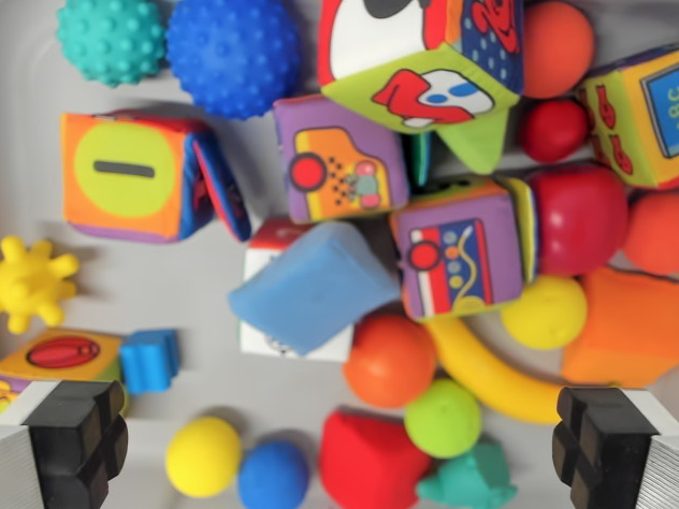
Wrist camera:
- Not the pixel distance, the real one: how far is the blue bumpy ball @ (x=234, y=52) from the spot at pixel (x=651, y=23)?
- about 293 millimetres
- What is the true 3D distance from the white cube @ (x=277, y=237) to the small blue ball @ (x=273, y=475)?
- about 200 millimetres
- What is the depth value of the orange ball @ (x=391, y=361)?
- about 397 millimetres
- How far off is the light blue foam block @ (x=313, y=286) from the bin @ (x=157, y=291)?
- about 210 millimetres
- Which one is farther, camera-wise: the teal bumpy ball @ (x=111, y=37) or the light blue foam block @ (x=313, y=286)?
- the teal bumpy ball
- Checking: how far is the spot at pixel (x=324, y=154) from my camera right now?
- about 341 millimetres
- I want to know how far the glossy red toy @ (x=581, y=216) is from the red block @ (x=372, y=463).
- about 250 millimetres
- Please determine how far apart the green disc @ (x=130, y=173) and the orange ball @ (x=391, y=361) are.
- about 221 millimetres
